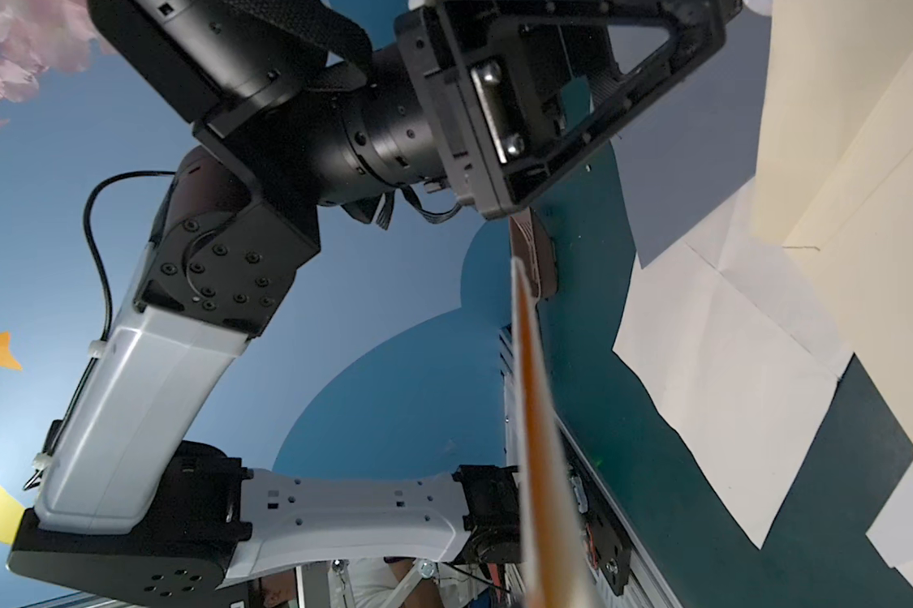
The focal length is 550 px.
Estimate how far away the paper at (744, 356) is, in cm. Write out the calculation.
Physical size ≈ 14.6 cm
Opposite edges: (668, 249), (808, 446)
Size in pixels = √((808 − 668)² + (446 − 249)²) = 242 px
Distance = focal length × physical size ÷ size in pixels = 550 × 14.6 ÷ 242 = 33.2 cm
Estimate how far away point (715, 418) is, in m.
0.35
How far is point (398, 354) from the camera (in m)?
0.82
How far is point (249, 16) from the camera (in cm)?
20.8
